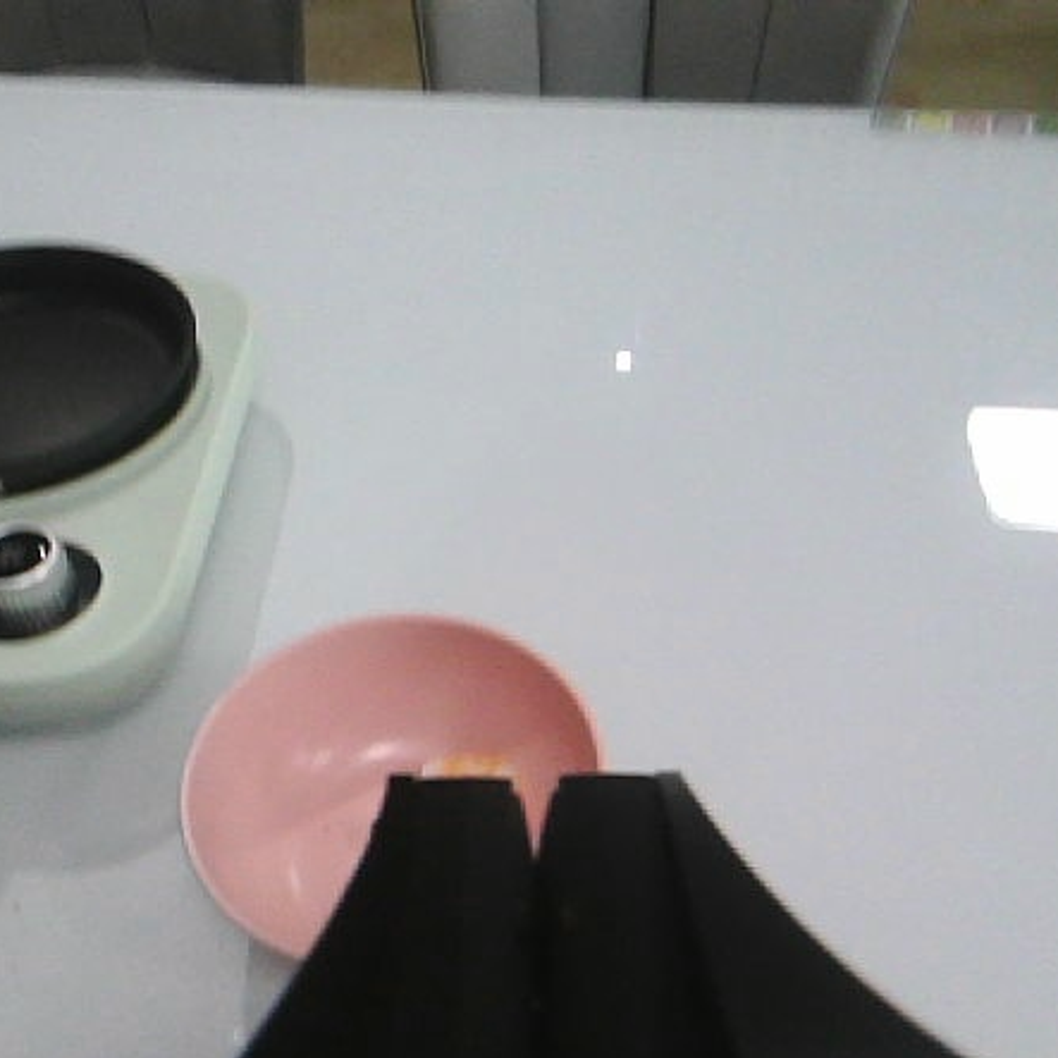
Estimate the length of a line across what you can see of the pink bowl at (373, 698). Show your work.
Actual size ≈ 13.3 cm
Opposite edges: (190, 852), (555, 673)
Size in the image = √((555 - 190)² + (852 - 673)²) = 407 px
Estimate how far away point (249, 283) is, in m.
0.68
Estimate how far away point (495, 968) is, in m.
0.09
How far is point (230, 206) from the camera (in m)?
0.74
